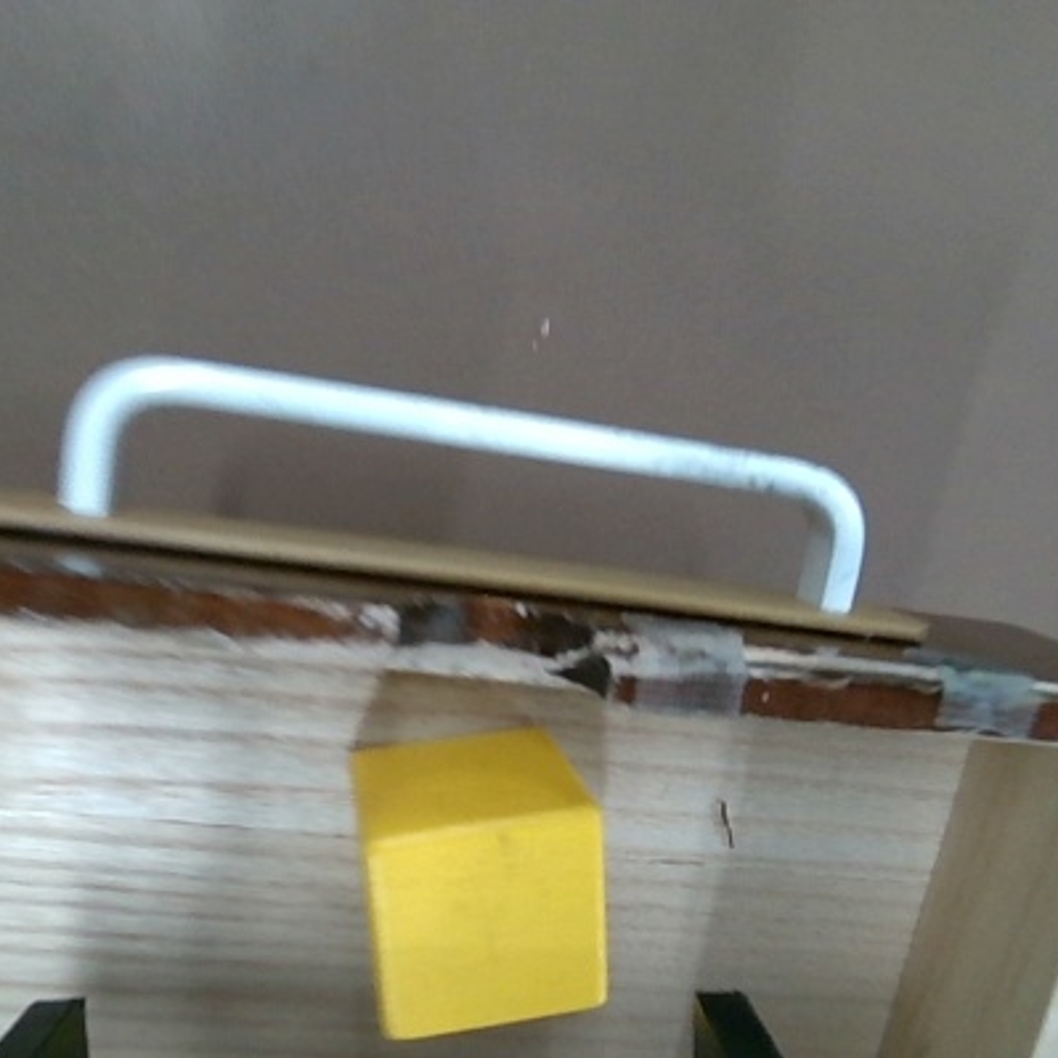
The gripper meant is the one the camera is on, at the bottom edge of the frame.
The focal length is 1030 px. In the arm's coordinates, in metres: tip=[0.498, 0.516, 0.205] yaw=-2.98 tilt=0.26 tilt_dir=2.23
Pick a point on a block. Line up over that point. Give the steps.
Block: at (483, 881)
Going straight down, the gripper lands at: (381, 892)
Offset right in the picture ~ 0.020 m
Offset up in the picture ~ 0.001 m
Picture right, in the arm's axes = (cos(yaw), sin(yaw)) = (cos(-2.98), sin(-2.98)) = (-0.987, -0.161)
Picture up, in the arm's axes = (-sin(yaw), cos(yaw)) = (0.161, -0.987)
Move = offset right * picture right + offset up * picture up = 0.020 * (-0.987, -0.161) + 0.001 * (0.161, -0.987) = (-0.020, -0.004) m
New position = tip + move = (0.498, 0.516) + (-0.020, -0.004) = (0.478, 0.512) m
Length of the move = sqrt((-0.020)**2 + (-0.004)**2) = 0.02040 m
Already lined up (within 0.02 m)? 0.02040 >= 0.02, so no
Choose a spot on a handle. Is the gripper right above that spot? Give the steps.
Handle: at (457, 436)
Going straight down, the gripper lands at: (381, 892)
Offset right in the picture ~ 0.019 m
Offset up in the picture ~ 0.082 m
Picture right, in the arm's axes = (cos(yaw), sin(yaw)) = (cos(-2.98), sin(-2.98)) = (-0.987, -0.161)
Picture up, in the arm's axes = (-sin(yaw), cos(yaw)) = (0.161, -0.987)
Move = offset right * picture right + offset up * picture up = 0.019 * (-0.987, -0.161) + 0.082 * (0.161, -0.987) = (-0.006, -0.084) m
New position = tip + move = (0.498, 0.516) + (-0.006, -0.084) = (0.492, 0.432) m
Length of the move = sqrt((-0.006)**2 + (-0.084)**2) = 0.084 m
Lined up (within 0.02 m)? 0.084 >= 0.02, so no
